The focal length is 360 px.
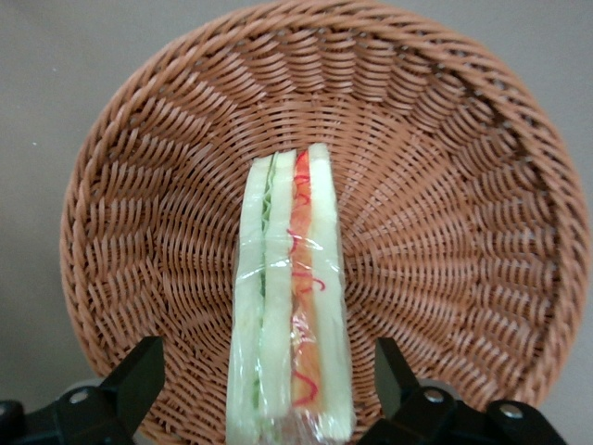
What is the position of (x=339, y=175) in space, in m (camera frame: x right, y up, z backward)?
(0.026, 0.033, -0.229)

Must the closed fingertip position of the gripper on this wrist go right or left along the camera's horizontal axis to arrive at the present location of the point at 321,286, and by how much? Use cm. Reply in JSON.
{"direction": "right", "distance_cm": 2.2}

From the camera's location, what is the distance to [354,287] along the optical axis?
0.787ft

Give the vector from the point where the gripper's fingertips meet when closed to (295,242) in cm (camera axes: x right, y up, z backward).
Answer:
(1.0, 4.5, -0.2)

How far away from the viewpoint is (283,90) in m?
0.22

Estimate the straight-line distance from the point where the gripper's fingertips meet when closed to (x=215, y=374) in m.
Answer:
0.12

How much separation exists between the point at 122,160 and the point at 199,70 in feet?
0.22

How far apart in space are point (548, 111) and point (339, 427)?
22.8cm

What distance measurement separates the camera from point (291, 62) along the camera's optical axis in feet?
0.66

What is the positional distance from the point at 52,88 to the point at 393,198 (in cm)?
24.1

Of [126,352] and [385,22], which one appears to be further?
[126,352]

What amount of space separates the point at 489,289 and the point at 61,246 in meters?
0.26

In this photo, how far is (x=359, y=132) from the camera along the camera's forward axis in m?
0.22

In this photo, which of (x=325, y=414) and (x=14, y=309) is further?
(x=14, y=309)

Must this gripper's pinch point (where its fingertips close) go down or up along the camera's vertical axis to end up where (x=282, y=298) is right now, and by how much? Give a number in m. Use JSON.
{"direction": "up", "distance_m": 0.022}

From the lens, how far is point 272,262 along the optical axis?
0.532 feet

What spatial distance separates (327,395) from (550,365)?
139 millimetres

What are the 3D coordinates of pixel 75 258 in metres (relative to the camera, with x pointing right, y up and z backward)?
(-0.130, -0.018, -0.207)

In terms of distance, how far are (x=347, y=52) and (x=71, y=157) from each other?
20.0 cm

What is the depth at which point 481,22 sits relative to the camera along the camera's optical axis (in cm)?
22.2

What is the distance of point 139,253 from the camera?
0.24 metres

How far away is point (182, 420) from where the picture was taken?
0.24 meters

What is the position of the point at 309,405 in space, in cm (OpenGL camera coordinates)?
(0.4, -6.8, -13.7)

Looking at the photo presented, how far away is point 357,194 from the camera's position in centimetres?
23.0

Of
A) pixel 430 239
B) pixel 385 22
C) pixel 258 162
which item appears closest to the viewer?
pixel 385 22

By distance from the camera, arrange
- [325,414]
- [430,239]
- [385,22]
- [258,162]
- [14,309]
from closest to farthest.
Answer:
[325,414]
[385,22]
[258,162]
[430,239]
[14,309]

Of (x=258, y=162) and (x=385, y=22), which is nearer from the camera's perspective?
(x=385, y=22)
